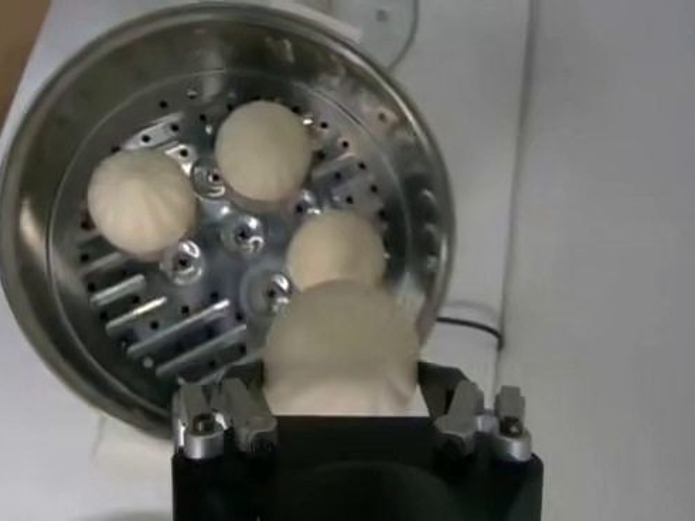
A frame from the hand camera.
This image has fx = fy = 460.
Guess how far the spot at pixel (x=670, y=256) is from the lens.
634 mm
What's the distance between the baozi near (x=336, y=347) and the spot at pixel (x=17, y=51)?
1456 mm
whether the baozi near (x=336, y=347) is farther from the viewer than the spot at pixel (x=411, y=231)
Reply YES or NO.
NO
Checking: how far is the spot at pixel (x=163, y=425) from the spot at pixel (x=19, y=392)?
262 mm
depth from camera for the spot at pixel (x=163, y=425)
272 mm
